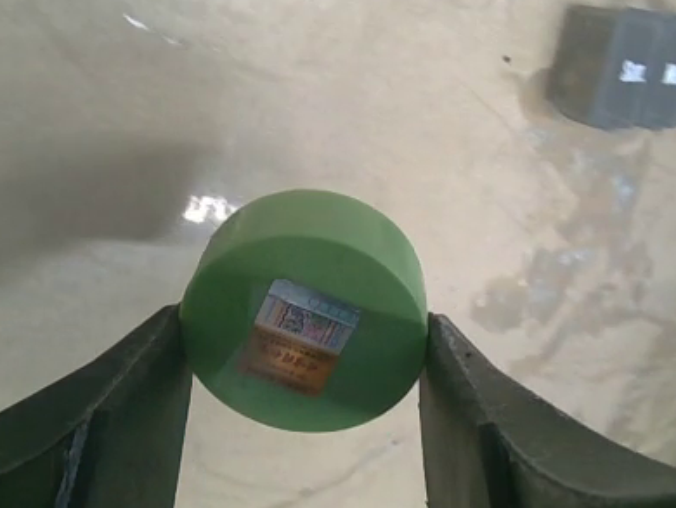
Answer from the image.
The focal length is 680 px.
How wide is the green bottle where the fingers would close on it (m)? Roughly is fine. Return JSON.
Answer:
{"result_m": 0.05}
